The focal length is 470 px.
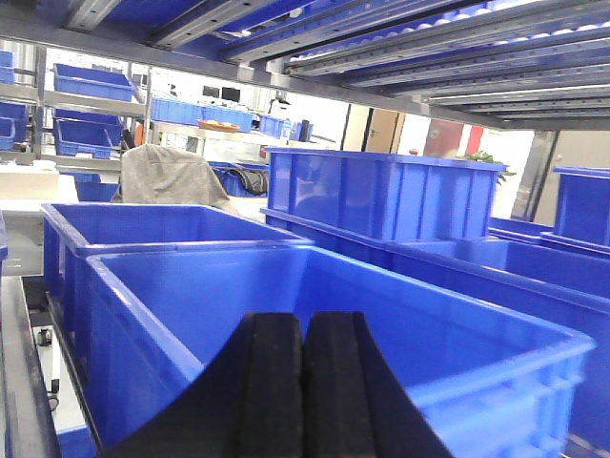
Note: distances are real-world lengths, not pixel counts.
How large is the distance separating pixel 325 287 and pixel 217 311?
0.150 m

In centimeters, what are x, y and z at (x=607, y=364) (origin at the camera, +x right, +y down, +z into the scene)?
(34.1, 17.1, 51.3)

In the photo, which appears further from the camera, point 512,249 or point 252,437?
point 512,249

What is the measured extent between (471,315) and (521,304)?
184mm

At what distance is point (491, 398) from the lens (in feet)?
0.942

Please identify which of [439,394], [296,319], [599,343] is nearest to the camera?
[296,319]

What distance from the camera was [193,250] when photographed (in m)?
0.603

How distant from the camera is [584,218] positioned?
0.993 meters

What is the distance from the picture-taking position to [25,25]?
0.754 m

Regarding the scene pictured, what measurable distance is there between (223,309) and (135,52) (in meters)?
0.503

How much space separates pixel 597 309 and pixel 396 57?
1.690ft

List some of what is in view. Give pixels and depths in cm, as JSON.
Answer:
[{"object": "blue bin", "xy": [419, 329], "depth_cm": 50.2}, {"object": "taller stacked crate", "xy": [381, 200], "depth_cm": 82.2}]

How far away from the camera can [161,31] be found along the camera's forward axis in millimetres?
823

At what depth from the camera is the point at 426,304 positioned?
0.496m

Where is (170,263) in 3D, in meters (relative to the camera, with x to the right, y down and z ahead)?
(-0.153, 0.070, 0.581)

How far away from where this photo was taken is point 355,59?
882 mm

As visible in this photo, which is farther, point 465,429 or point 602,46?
point 602,46

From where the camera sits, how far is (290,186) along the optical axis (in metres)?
1.047
